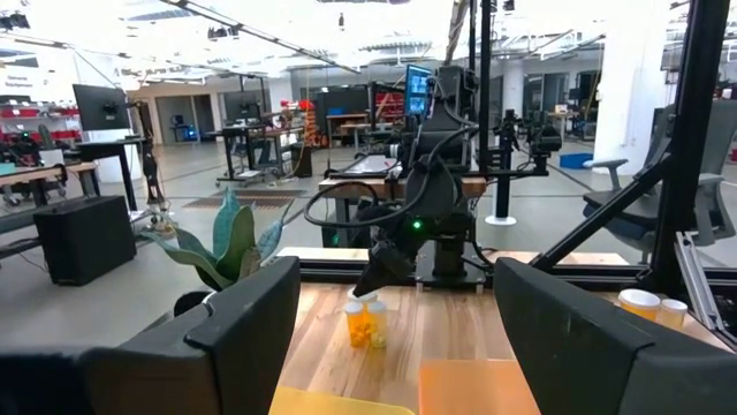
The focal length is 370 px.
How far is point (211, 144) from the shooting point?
19.607 feet

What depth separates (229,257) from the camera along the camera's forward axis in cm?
48.6

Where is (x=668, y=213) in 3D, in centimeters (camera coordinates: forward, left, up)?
(59.9, -48.3, -0.6)

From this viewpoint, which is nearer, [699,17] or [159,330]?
[159,330]

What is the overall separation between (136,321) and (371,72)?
4.36 metres

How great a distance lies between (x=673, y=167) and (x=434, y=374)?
50.9cm

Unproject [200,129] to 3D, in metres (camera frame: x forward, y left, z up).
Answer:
(5.654, 2.595, 1.228)

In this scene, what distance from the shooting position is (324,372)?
1.634 ft

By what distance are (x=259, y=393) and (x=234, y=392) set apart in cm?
1.4

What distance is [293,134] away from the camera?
17.753 feet

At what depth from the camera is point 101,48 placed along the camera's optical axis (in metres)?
5.06

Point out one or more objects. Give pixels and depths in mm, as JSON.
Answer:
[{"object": "orange bottle", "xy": [358, 325], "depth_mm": 544}]

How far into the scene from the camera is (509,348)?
0.53 meters

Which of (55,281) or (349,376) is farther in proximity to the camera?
(55,281)

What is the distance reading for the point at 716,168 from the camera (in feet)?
5.70

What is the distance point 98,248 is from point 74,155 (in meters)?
1.10

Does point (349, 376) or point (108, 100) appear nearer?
point (349, 376)

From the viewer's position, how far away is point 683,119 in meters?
0.56
